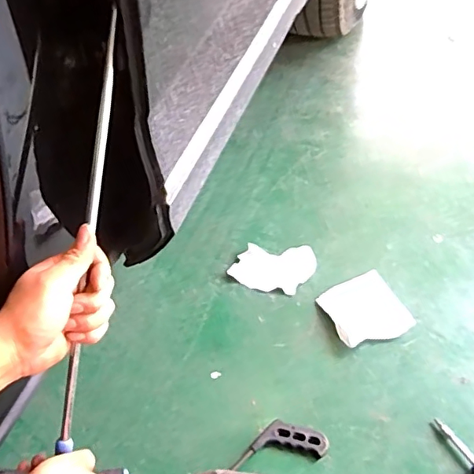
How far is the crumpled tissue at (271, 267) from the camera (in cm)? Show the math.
Edge pixels: (227, 268), (315, 272)
Physical size ≈ 18.2 cm
Size in pixels = sqrt((315 - 227)^2 + (272 - 268)^2) = 88 px
Focal length ≈ 530 px
Distance = focal length * physical size / size in pixels = 530 * 18.2 / 88 = 109.6 cm
